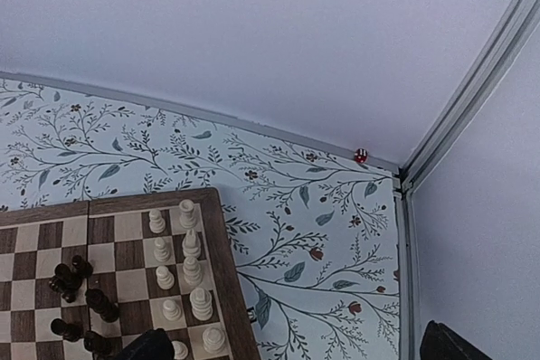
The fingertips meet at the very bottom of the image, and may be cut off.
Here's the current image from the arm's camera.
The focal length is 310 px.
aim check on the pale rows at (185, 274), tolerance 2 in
No
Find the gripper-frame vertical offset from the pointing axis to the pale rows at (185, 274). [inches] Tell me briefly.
Move the gripper 3.6 in down.
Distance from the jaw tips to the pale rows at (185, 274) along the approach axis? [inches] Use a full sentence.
Along where the gripper points, the separation between its tips and the pale rows at (185, 274) is 5.5 in.
